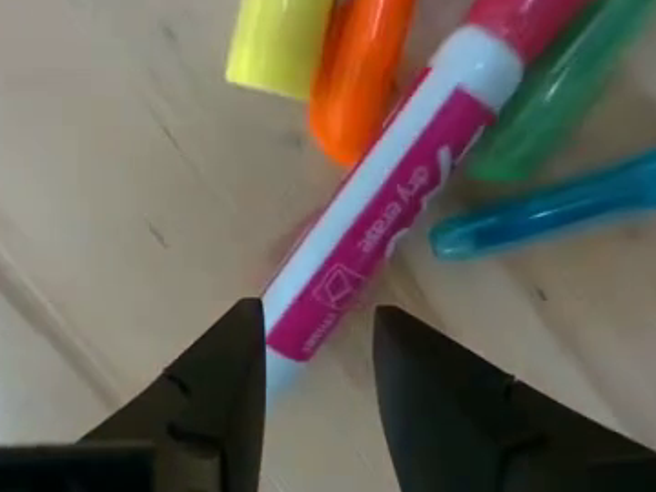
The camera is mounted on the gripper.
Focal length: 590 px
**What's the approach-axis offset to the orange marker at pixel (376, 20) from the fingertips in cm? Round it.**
3

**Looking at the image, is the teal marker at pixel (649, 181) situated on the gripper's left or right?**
right

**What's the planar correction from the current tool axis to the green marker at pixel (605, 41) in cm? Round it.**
6 right and 5 up

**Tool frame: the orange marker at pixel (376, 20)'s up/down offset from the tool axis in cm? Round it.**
5 up

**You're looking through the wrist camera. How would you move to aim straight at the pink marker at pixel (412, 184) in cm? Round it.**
2 right and 2 up

